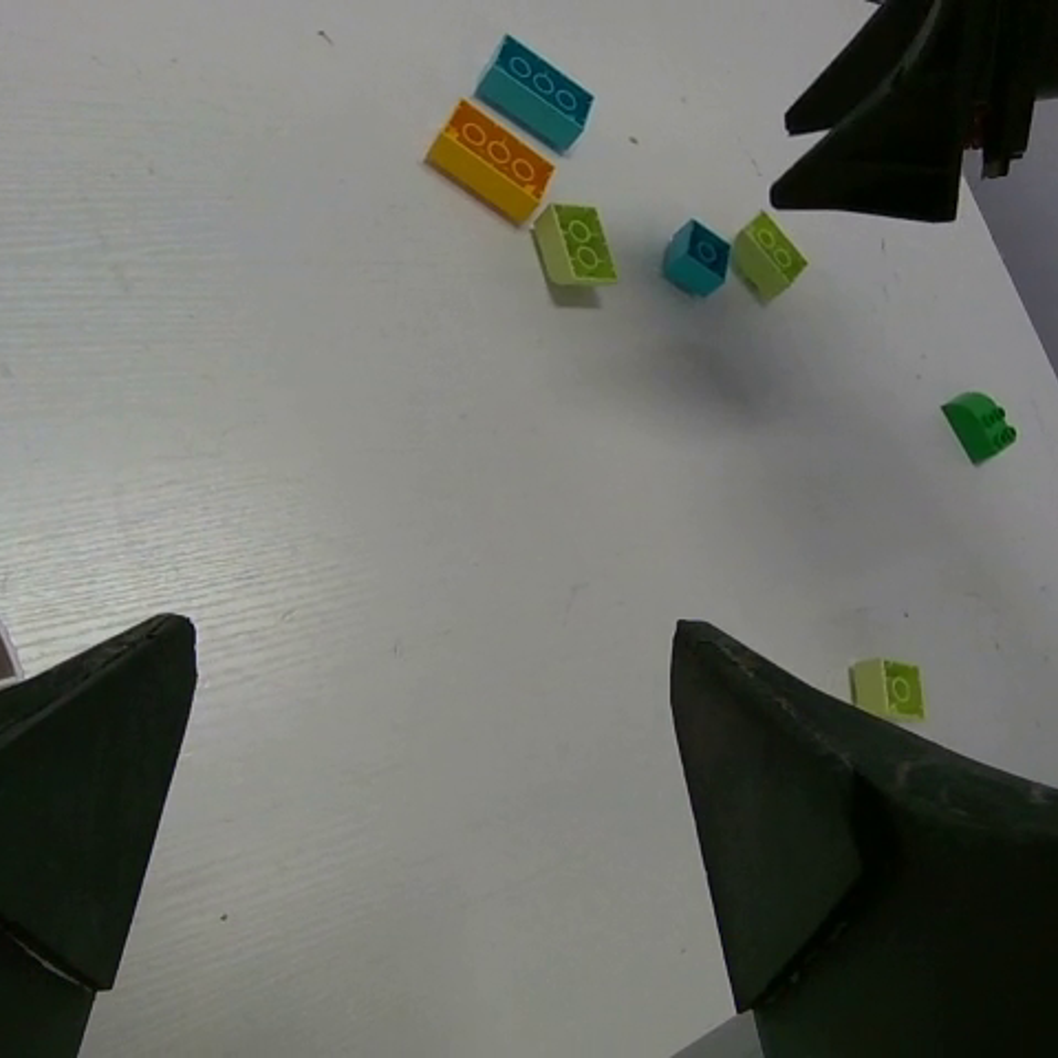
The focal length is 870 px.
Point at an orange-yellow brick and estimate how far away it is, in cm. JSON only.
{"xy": [479, 153], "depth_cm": 46.4}
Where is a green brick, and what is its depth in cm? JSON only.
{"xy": [576, 254], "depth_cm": 46.7}
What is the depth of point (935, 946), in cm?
6.5
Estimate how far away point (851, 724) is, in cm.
9.6
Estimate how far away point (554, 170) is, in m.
0.474
